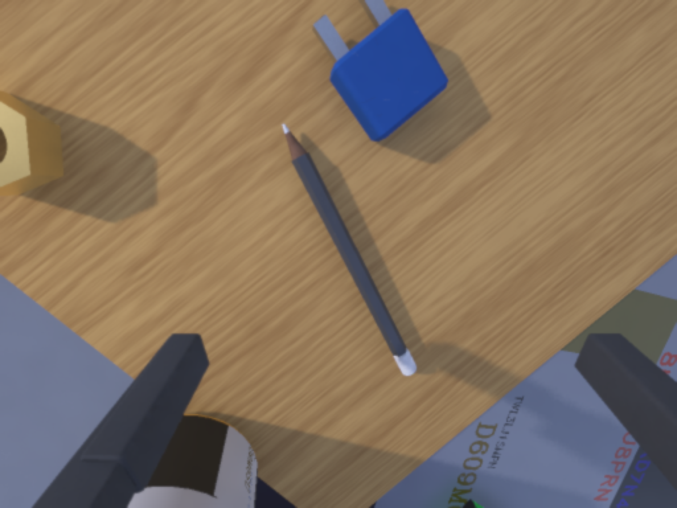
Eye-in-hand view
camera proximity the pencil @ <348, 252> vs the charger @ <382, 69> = The charger.
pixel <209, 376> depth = 15.0 centimetres.
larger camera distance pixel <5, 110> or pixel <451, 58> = Pixel <451, 58>.
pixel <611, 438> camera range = 21.7 centimetres.
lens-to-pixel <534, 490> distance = 21.4 centimetres.
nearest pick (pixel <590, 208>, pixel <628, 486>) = Pixel <590, 208>.
